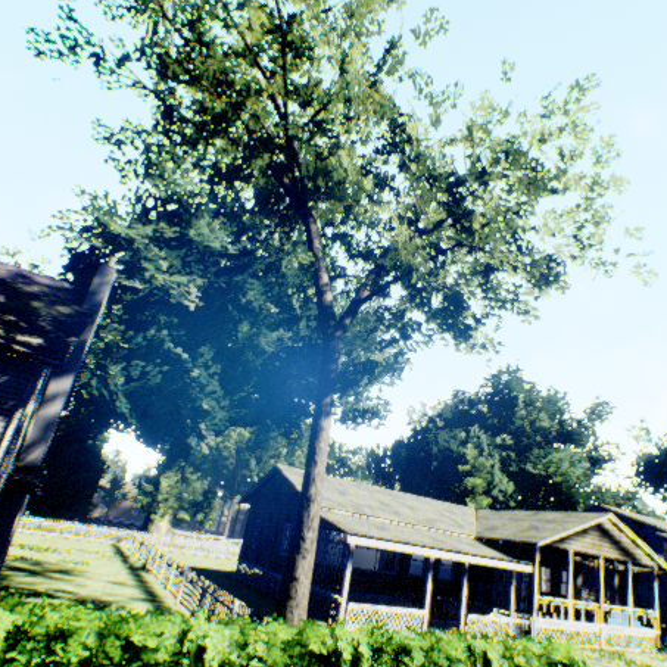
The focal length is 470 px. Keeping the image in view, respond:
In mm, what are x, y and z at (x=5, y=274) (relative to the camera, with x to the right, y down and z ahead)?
(-12312, -2114, 19460)

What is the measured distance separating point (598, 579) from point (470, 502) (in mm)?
25865

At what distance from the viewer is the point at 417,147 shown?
1553 centimetres

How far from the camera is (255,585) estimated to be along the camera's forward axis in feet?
84.9

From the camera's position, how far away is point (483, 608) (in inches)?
910

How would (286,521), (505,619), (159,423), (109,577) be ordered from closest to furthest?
(505,619) → (109,577) → (286,521) → (159,423)

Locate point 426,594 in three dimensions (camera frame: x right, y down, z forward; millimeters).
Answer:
(3987, 11134, 18925)

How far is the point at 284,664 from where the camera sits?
20.9 ft

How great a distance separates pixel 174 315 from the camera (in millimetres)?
47203

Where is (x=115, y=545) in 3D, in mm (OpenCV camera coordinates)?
(-17754, 17610, 39407)

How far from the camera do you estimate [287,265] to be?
170 feet

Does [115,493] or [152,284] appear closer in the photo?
[152,284]

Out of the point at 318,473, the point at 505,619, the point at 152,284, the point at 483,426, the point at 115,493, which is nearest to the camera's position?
the point at 318,473

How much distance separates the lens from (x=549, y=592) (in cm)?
2594

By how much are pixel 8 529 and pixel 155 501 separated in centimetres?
3055

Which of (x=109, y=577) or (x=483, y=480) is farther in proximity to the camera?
(x=483, y=480)

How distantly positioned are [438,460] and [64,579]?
4405 centimetres

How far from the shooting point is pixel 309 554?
10.7m

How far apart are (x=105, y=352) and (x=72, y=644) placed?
38737 mm

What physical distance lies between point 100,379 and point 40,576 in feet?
72.4

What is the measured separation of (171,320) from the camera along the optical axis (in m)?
43.4

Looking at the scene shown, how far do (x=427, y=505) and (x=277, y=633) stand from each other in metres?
24.4
